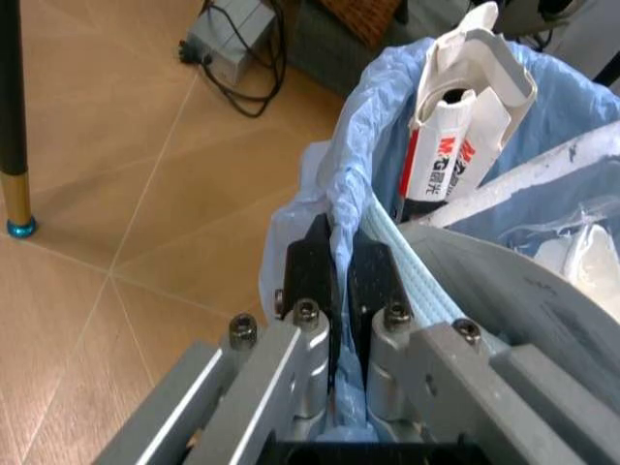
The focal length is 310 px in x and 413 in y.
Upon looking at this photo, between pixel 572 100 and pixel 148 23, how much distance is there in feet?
2.807

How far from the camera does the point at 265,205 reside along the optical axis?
2.190 ft

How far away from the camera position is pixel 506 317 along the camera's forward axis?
0.127 meters

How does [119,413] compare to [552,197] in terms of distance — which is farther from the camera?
[119,413]

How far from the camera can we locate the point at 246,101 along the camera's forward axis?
0.769 metres

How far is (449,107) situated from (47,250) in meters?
0.577

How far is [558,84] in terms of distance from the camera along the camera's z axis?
0.490 feet

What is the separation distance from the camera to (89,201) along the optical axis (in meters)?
0.529

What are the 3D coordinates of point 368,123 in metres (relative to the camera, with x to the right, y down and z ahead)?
(0.024, -0.032, 0.121)

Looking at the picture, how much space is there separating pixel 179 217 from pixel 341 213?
53.4cm

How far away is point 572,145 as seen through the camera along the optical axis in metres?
0.139

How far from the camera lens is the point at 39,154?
52.7 cm

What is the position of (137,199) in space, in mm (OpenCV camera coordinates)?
(-307, -46, 562)

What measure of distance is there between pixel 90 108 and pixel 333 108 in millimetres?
584

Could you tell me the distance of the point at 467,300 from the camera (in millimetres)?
133

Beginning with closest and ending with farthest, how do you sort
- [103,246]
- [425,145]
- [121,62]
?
[425,145], [103,246], [121,62]

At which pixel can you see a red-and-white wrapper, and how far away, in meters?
[450, 136], 0.133 meters

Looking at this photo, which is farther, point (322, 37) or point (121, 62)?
point (322, 37)
